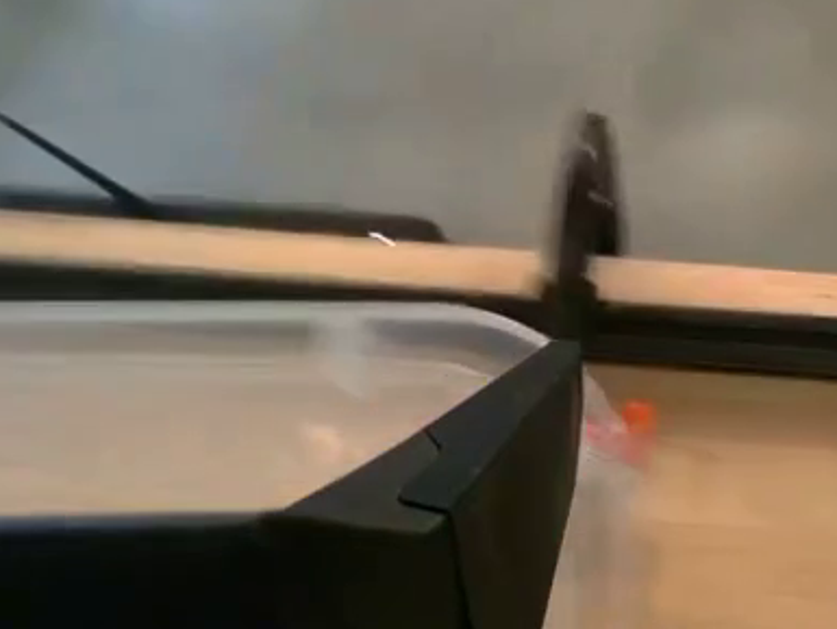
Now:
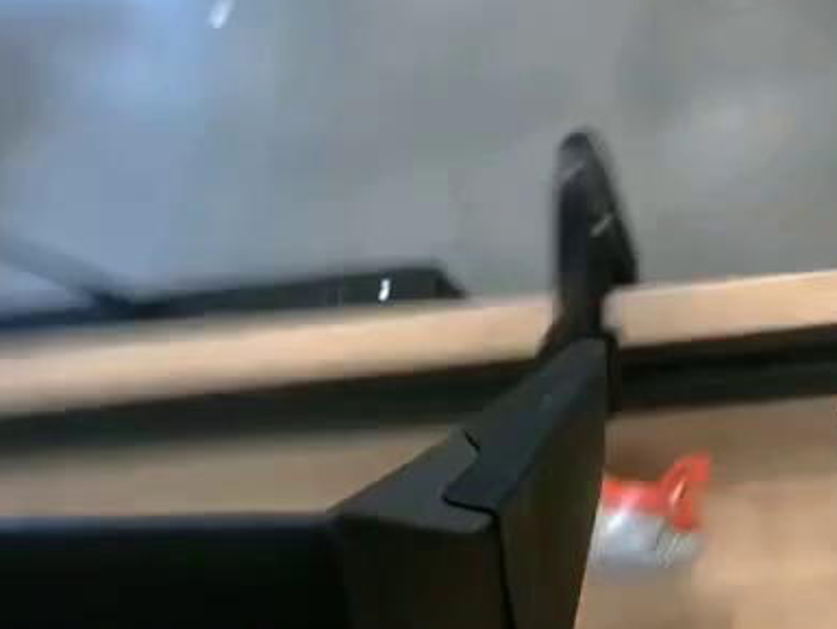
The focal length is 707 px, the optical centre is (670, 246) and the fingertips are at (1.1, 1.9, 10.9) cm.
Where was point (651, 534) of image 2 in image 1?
[594, 464]
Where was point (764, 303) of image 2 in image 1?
[730, 289]
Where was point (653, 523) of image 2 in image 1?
[598, 455]
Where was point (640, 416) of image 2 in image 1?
[606, 364]
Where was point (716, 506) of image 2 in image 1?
[660, 451]
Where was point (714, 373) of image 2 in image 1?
[676, 338]
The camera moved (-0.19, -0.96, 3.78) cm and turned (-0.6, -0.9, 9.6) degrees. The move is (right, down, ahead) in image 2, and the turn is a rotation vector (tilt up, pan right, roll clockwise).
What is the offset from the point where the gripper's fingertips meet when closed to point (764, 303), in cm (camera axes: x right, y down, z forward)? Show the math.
Match in image 1: (730, 289)
Lens distortion: small
With the camera's turn undone = (730, 289) rotated by (0.6, 0.9, -9.6) degrees = (747, 270)
Disparity in y = 270 - 303 = -33 px
Pixels from centre = 270 - 246 = 24 px
Depth = (focal length * move down - pixels from centre * move ahead) / disparity = (707 * (-0.96) - 24 * 3.78) / (-33) = (-678.72 - 90.72) / (-33) = -769.44 / (-33) = 23.3 cm
Right of the camera = (x - centre x) * depth / focal length = (764 - 670) * 23.3 / 707 = 3.1 cm
Down from the camera = (y - centre y) * depth / focal length = (303 - 246) * 23.3 / 707 = 1.9 cm
Offset = (right, down, depth) - fingertips = (3.1, 1.9, 23.3) - (1.1, 1.9, 10.9) = (2.0, 0.0, 12.4) cm
Between the fingers? no
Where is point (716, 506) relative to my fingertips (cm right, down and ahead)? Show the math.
Match in image 1: (660, 451)
Lens distortion: small
With the camera's turn undone = (660, 451) rotated by (0.6, 0.9, -9.6) degrees = (705, 441)
Disparity in y = 441 - 506 = -65 px
Pixels from centre = 441 - 246 = 195 px
Depth = (focal length * move down - pixels from centre * move ahead) / disparity = (707 * (-0.96) - 195 * 3.78) / (-65) = (-678.72 - 737.1) / (-65) = -1415.82 / (-65) = 21.8 cm
Right of the camera = (x - centre x) * depth / focal length = (716 - 670) * 21.8 / 707 = 1.4 cm
Down from the camera = (y - centre y) * depth / focal length = (506 - 246) * 21.8 / 707 = 8.0 cm
Offset = (right, down, depth) - fingertips = (1.4, 8.0, 21.8) - (1.1, 1.9, 10.9) = (0.3, 6.1, 10.9) cm
Between the fingers? no
